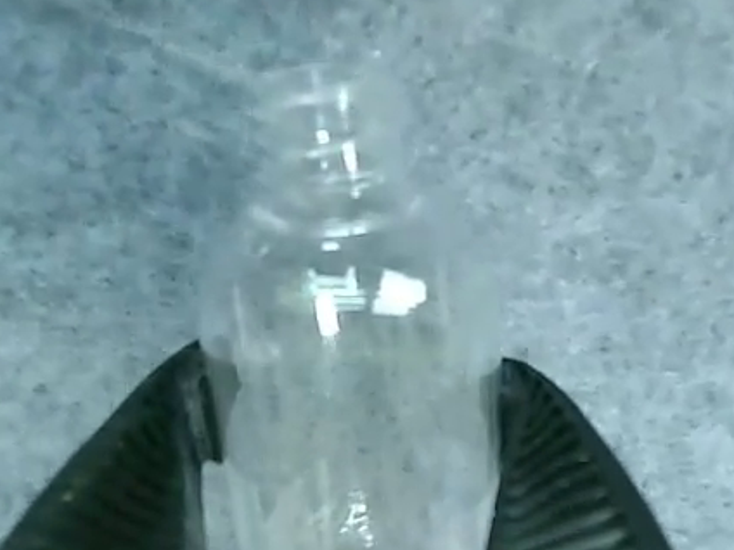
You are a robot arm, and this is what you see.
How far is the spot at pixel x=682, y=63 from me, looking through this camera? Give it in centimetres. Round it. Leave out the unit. 12
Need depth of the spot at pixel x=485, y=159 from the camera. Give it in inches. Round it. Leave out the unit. 5
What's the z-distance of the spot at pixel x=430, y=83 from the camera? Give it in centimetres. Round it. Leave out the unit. 12
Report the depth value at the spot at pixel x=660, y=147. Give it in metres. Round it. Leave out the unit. 0.13
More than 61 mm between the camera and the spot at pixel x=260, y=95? Yes.
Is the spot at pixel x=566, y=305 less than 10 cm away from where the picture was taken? No.
